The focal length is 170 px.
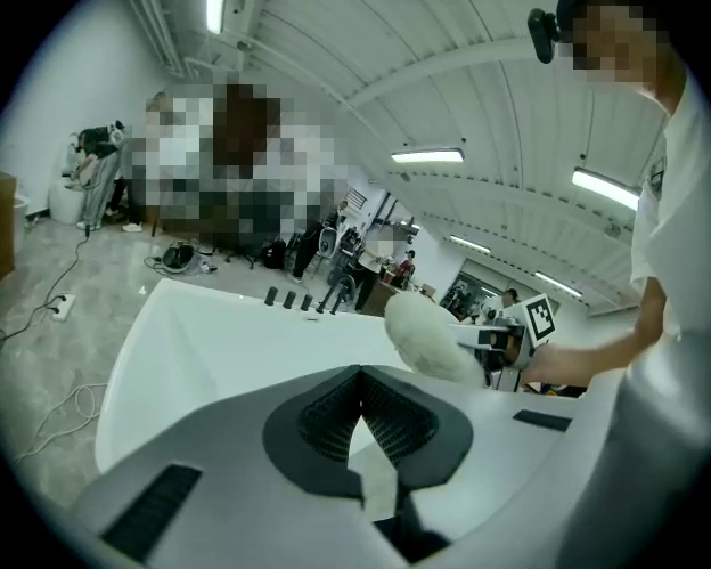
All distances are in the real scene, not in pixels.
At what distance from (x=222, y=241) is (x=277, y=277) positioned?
1.069 m

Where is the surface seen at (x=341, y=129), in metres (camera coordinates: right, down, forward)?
(-0.290, -2.957, 2.590)

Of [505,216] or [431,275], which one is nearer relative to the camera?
[505,216]

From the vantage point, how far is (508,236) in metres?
3.116

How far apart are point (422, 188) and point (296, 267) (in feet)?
10.875

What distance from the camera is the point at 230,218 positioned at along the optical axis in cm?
213.2

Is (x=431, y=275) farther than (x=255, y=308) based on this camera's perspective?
Yes

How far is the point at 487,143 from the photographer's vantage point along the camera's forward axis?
1.442 metres

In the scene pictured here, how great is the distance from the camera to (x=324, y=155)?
8.981 ft

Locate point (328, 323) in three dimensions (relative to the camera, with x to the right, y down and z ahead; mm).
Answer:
(-162, 234, 1016)

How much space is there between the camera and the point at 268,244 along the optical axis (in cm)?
292.5

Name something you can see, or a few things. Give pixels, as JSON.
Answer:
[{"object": "tub", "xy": [221, 347]}]

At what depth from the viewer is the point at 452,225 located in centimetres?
440.2

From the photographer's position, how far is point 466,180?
235.4 cm

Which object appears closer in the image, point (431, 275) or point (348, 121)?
point (348, 121)

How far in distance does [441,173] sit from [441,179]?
0.110 meters

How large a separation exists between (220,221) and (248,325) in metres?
2.425

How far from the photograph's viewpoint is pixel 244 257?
262.8 centimetres
